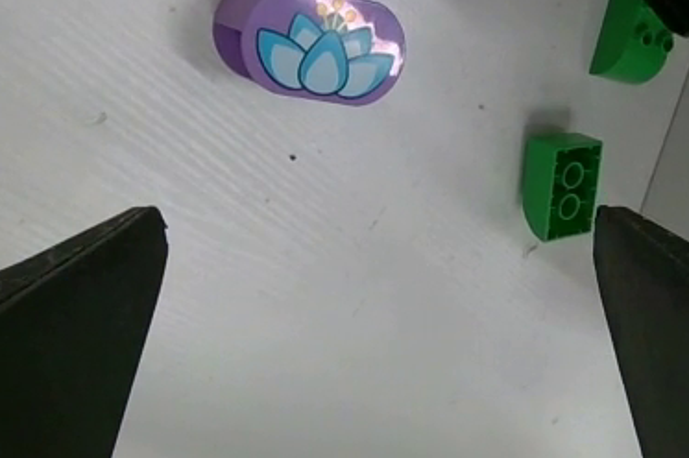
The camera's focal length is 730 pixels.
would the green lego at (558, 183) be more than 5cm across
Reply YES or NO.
NO.
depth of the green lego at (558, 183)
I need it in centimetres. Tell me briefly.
34.5cm from the camera.
